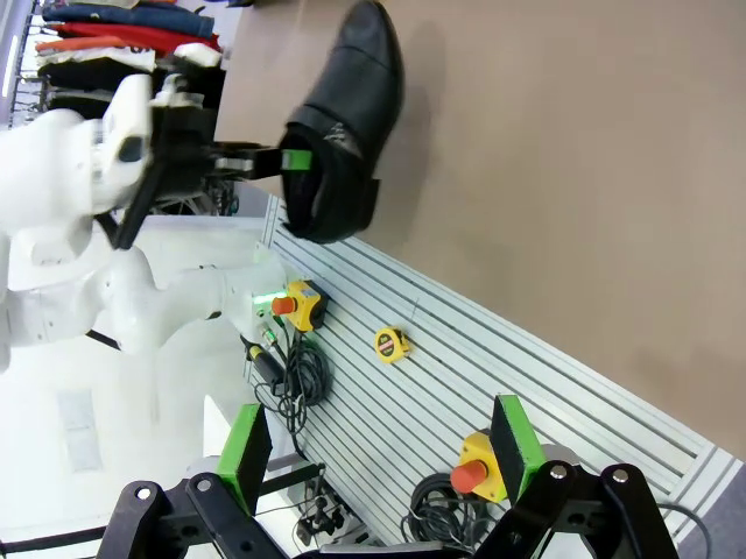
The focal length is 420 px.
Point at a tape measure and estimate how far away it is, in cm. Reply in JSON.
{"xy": [392, 346], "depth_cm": 70.0}
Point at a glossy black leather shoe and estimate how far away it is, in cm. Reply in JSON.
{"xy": [345, 121], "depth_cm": 39.6}
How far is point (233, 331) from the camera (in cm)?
219.9
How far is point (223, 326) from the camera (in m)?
2.137
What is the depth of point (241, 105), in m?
0.807
